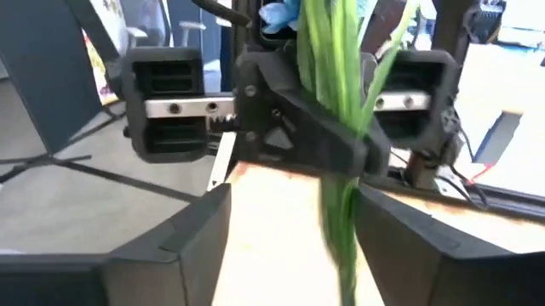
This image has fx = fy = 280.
Pixel column 201, row 31 lies at roughly 122.3 inches from the camera.
Seen from the camera, pixel column 324, row 59 lies at a depth of 4.5 inches.
Comparing how far pixel column 235, row 111 and pixel column 157, row 33 are from the camera, the farther is pixel column 157, row 33.
Checking pixel column 375, row 212 against pixel column 328, row 145, the farther from the camera turns out to be pixel column 328, row 145.
Between pixel column 157, row 33 and pixel column 235, row 111, the distance is 117.9 inches.
